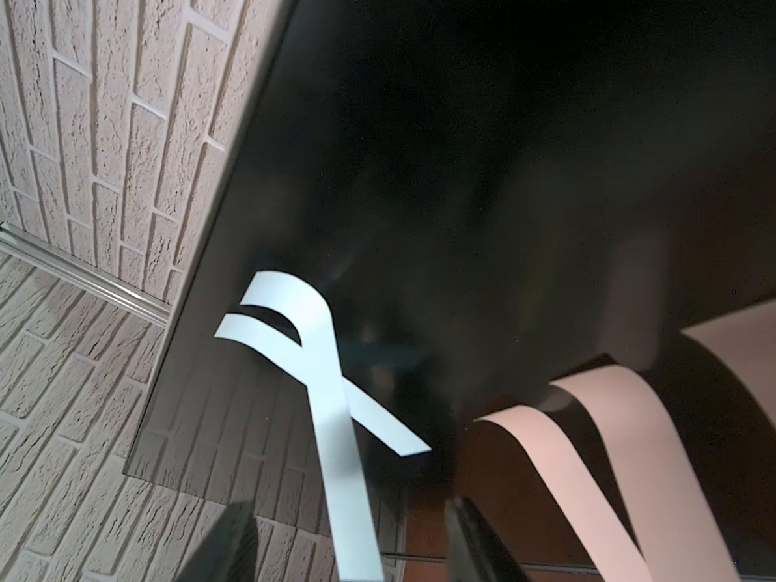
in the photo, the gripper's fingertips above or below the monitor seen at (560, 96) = below
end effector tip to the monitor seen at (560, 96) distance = 3in
